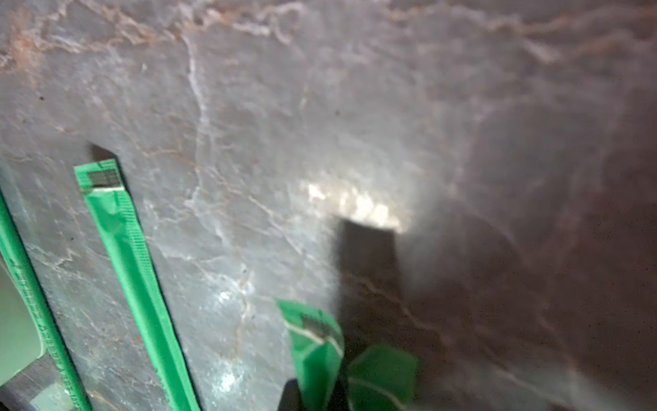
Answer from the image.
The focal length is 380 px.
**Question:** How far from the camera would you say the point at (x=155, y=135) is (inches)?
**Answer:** 3.5in

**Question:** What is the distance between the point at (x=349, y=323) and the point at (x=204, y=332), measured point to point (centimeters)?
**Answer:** 5.6cm

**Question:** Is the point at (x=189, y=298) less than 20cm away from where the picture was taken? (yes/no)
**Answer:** yes

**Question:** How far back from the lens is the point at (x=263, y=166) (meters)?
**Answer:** 0.078m

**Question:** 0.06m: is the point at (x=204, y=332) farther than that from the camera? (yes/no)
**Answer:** yes

